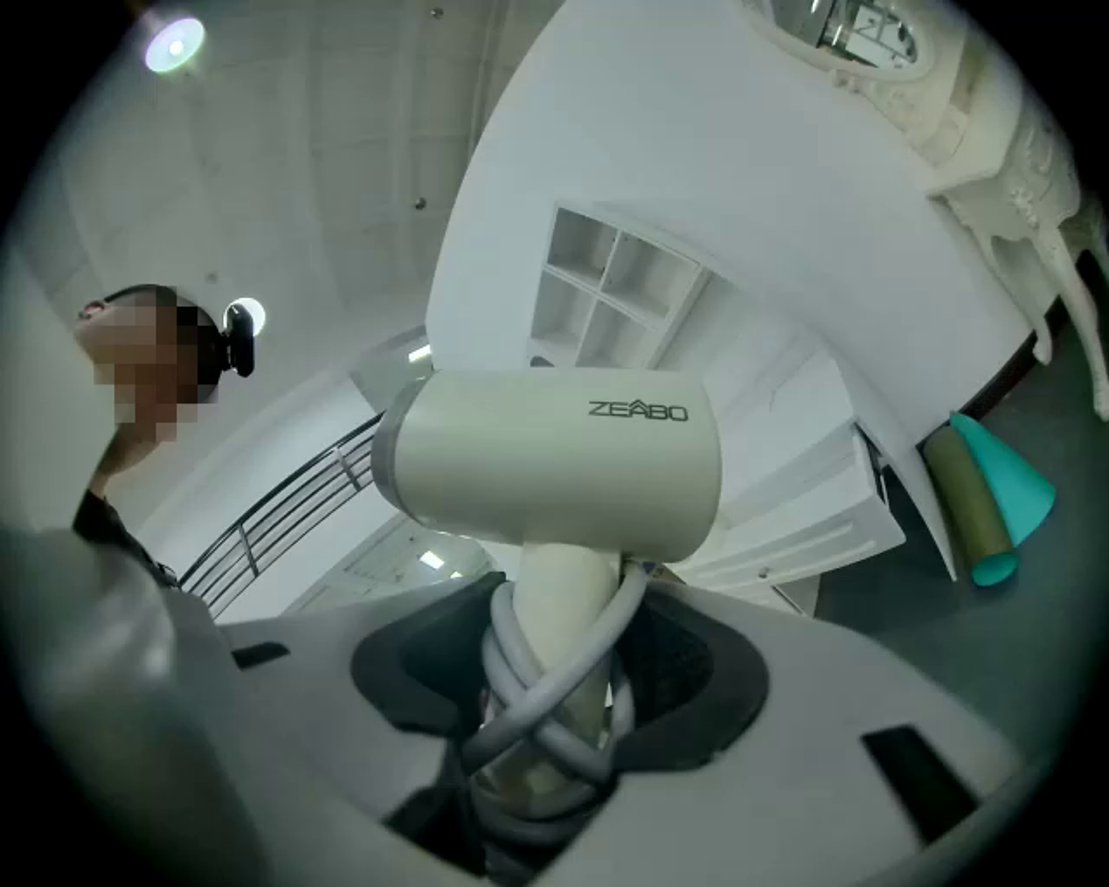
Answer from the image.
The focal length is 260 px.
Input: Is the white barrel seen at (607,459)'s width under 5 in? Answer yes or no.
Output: Yes.
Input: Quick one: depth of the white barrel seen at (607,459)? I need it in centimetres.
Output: 8.1
